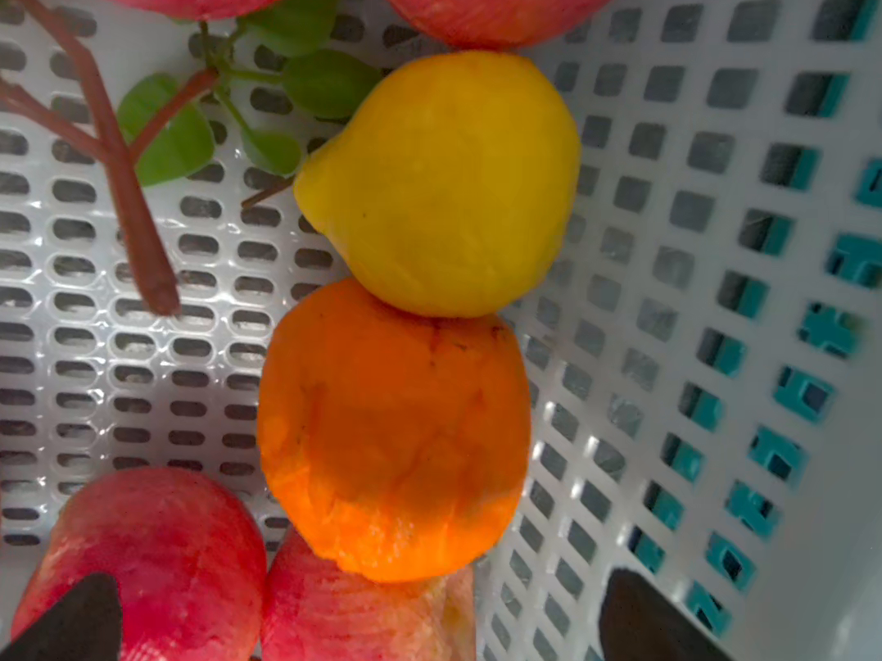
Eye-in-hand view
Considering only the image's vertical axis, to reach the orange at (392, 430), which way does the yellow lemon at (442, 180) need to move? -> down
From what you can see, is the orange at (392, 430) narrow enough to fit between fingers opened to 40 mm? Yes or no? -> no
